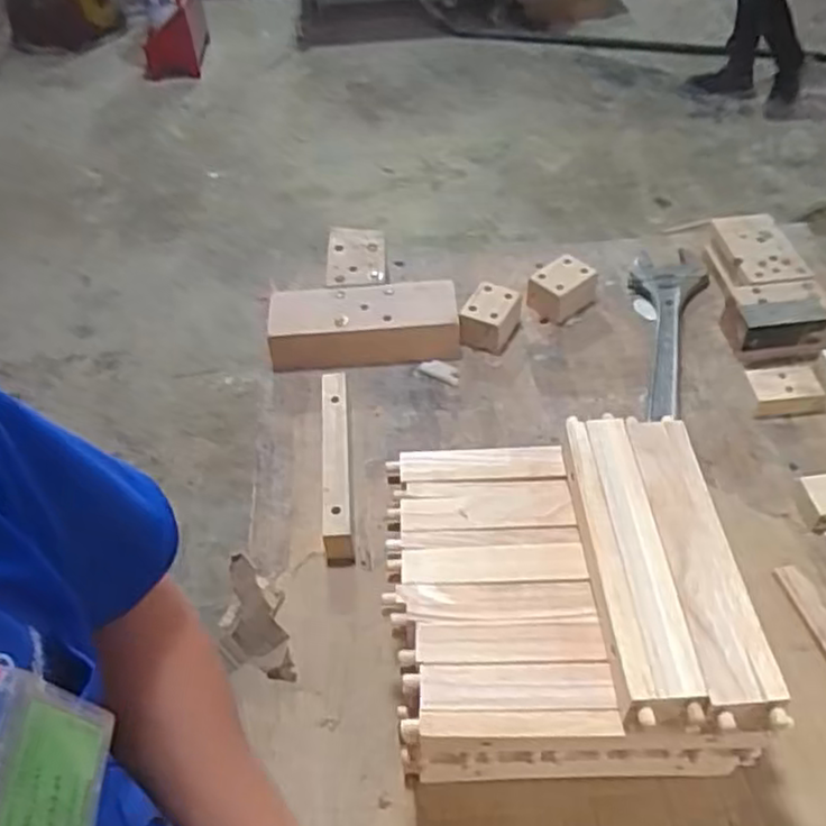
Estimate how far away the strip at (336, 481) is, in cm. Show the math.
Opposite edges: (330, 372), (339, 566)
True size ~ 20.7 cm
Size in pixels = sqrt((339 - 330)**2 + (566 - 372)**2) = 194 px
Focal length ~ 790 px
Distance = focal length * true size / size in pixels = 790 * 20.7 / 194 = 84.3 cm
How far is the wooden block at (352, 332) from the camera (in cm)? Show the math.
Opposite edges: (266, 332), (459, 319)
True size ~ 24.0 cm
Size in pixels = sqrt((459 - 266)**2 + (332 - 319)**2) = 193 px
Distance = focal length * true size / size in pixels = 790 * 24.0 / 193 = 98.2 cm
